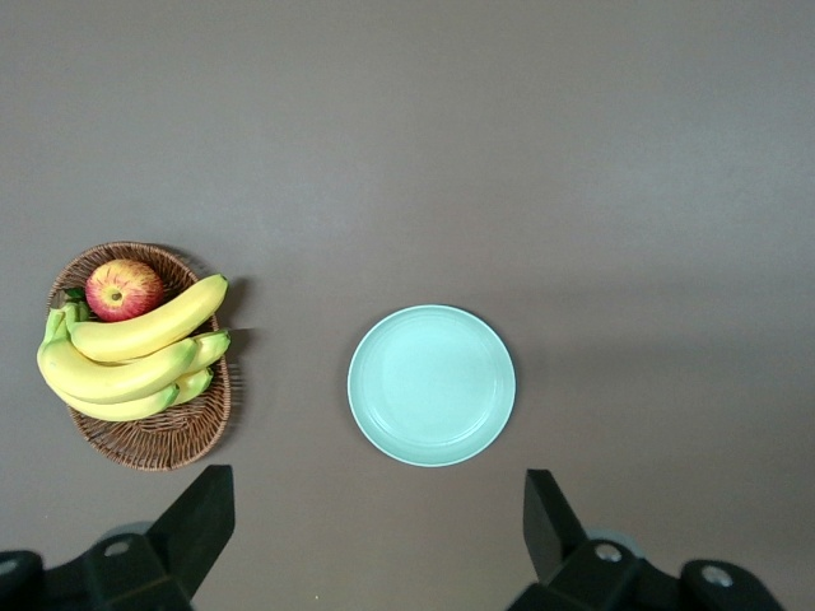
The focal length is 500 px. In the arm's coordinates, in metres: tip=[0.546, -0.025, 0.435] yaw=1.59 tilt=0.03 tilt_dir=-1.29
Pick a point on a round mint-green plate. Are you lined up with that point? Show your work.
Round mint-green plate: at (431, 374)
Going straight down, the gripper lands at: (412, 328)
Offset right in the picture ≈ 0.022 m
Offset up in the picture ≈ -0.058 m
Picture right, in the arm's axes = (cos(yaw), sin(yaw)) = (cos(1.59), sin(1.59)) = (-0.019, 1.000)
Picture up, in the arm's axes = (-sin(yaw), cos(yaw)) = (-1.000, -0.019)
Move = offset right × picture right + offset up × picture up = 0.022 × (-0.019, 1.000) + (-0.058) × (-1.000, -0.019) = (0.058, 0.023) m
New position = tip + move = (0.546, -0.025) + (0.058, 0.023) = (0.604, -0.002) m
Length of the move = √(0.058² + 0.023²) = 0.062 m
Lined up (within 0.02 m)? 0.062 ≥ 0.02, so no
